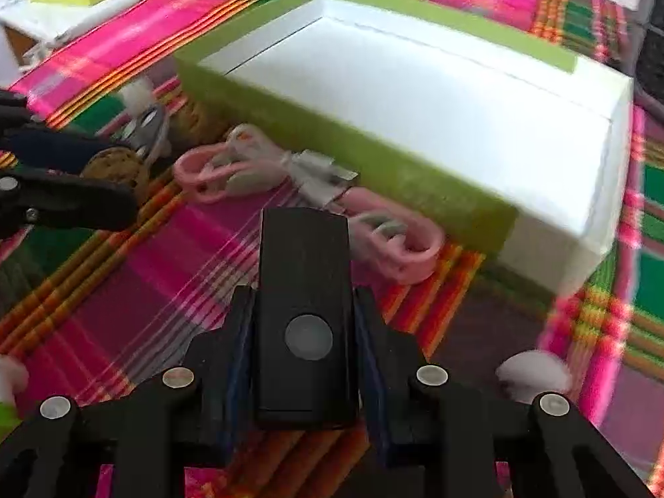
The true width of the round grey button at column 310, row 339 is 1.3 cm.
